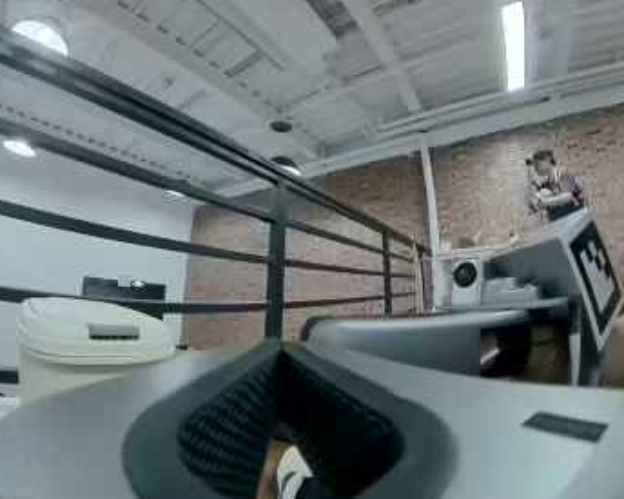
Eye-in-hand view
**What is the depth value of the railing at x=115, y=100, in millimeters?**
Roughly 640 mm.

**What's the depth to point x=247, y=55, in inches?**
Roughly 119.7 in.

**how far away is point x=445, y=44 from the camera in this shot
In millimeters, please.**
Roughly 2825 mm.

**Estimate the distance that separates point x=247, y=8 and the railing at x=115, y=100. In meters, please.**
Roughly 2.368 m.

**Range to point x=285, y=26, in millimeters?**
Roughly 2287 mm.

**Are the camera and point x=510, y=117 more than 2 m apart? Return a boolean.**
True

